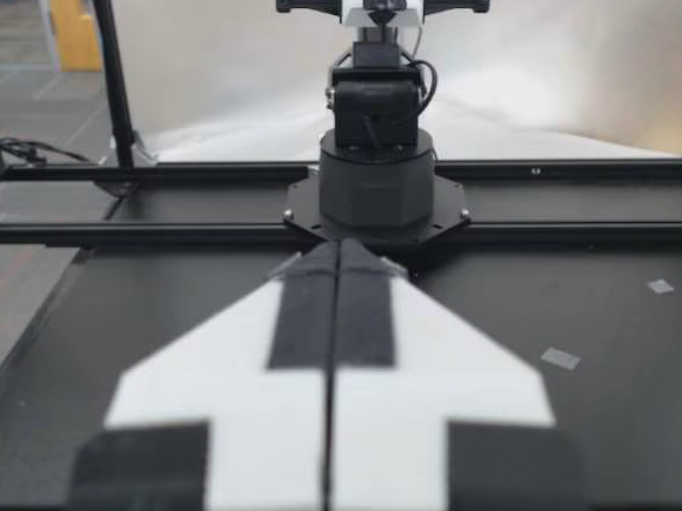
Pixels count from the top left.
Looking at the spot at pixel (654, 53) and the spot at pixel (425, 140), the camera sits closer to the spot at pixel (425, 140).
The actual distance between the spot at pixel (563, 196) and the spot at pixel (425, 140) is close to 9.1 in.
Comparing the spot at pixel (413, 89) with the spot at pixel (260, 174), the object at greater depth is the spot at pixel (260, 174).
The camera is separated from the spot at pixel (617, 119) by 40.9 in.
